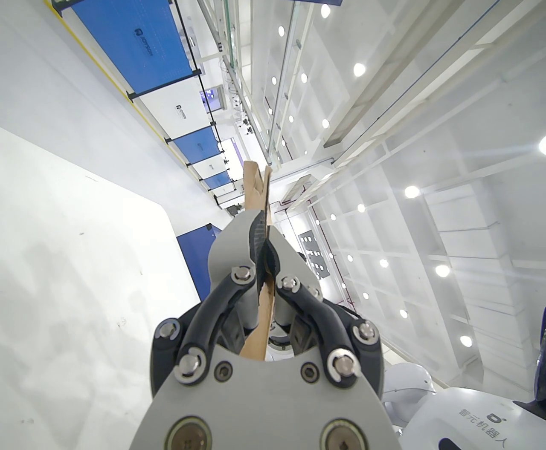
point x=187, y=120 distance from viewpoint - 3843 millimeters
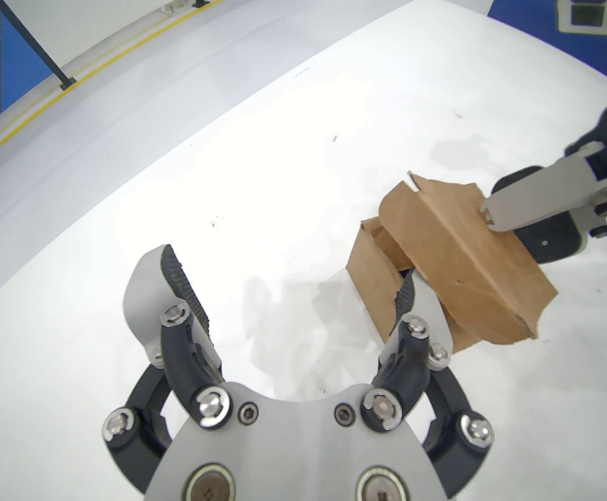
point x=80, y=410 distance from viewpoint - 184 millimeters
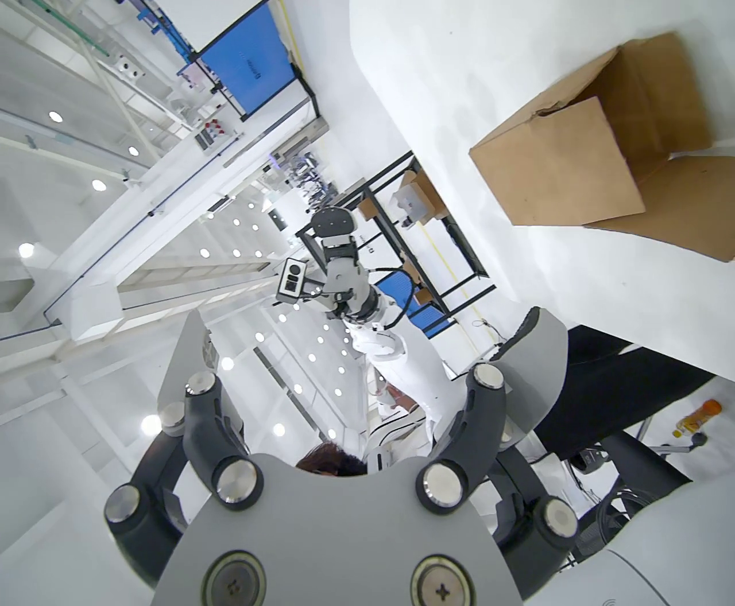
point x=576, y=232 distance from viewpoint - 279 millimeters
